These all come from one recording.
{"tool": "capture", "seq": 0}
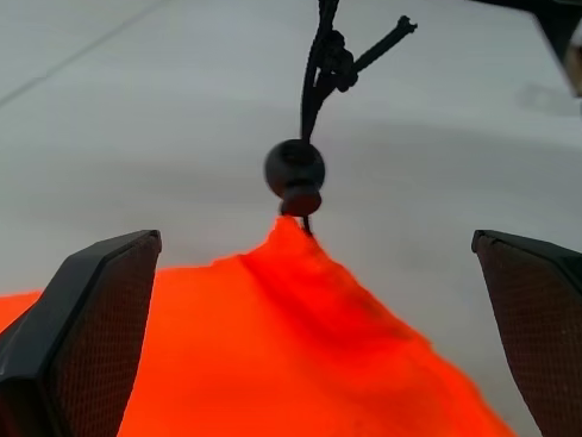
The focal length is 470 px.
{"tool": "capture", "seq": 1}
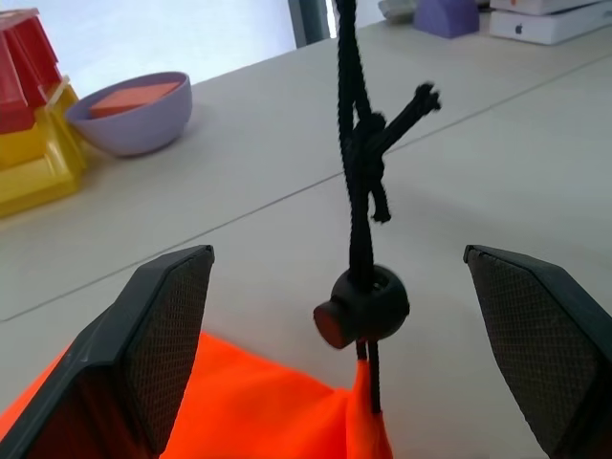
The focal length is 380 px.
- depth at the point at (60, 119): 0.368 m
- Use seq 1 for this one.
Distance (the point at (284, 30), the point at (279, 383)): 0.980 m
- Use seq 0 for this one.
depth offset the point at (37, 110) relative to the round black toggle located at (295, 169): 0.134 m
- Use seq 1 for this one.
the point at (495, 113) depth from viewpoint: 0.343 m
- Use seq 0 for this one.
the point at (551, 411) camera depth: 0.077 m
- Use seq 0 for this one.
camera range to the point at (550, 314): 0.077 m
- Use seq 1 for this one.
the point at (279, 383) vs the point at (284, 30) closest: the point at (279, 383)
